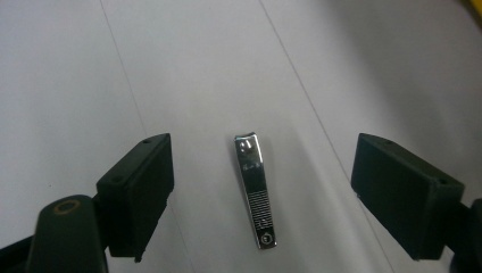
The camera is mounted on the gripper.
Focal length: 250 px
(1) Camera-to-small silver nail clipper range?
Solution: ~122 mm
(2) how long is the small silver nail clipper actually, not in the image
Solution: ~57 mm
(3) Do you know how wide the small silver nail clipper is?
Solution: ~11 mm
